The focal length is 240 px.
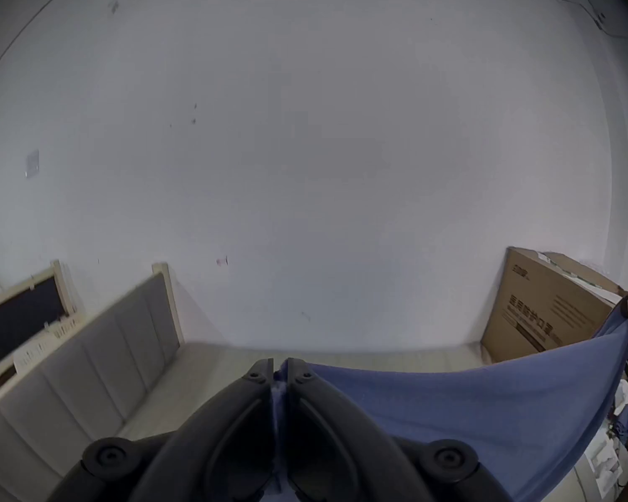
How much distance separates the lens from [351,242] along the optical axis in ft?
2.83

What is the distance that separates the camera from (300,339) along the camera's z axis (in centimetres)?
96.6

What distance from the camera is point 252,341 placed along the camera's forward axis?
3.177 feet

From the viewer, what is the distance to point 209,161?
0.76 meters

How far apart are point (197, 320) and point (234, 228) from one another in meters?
0.46

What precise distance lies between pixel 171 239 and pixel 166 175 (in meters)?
0.26

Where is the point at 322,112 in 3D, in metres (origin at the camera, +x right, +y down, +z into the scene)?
(0.042, -0.477, 0.735)

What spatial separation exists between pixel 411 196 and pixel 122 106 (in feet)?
4.06

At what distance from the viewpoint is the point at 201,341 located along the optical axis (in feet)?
3.15

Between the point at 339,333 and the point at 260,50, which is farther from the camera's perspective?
the point at 339,333

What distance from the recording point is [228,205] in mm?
812

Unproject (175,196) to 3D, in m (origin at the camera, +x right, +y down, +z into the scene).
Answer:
(-0.522, -0.216, 0.790)

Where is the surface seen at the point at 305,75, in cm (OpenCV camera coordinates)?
(-1.0, -61.7, 69.3)

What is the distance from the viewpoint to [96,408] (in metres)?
0.37

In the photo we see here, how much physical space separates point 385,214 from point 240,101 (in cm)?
65.5

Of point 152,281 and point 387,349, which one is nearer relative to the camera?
point 152,281

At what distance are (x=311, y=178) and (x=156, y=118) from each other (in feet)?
2.17

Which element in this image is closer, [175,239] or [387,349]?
[175,239]

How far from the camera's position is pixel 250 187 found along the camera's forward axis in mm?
798

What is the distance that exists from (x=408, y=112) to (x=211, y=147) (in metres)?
0.72

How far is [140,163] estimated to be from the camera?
0.74 metres
